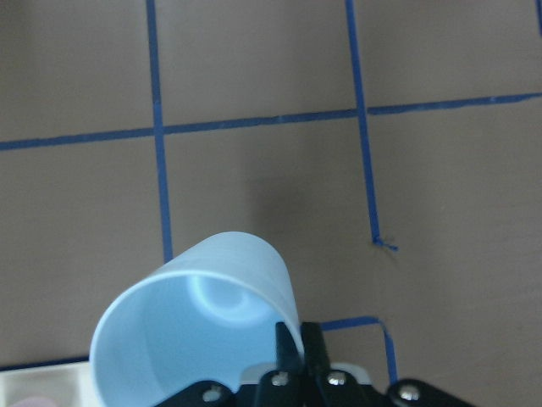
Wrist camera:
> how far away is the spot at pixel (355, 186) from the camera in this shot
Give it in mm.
Approx. 464 millimetres
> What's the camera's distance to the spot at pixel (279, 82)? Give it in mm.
Approx. 468 millimetres
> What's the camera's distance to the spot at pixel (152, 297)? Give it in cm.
Approx. 17.4 centimetres
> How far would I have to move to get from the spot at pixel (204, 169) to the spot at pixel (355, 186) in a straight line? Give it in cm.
Approx. 17.7 centimetres
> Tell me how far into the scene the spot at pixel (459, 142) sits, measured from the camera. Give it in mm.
Approx. 478 millimetres
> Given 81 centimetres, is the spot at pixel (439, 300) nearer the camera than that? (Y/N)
Y
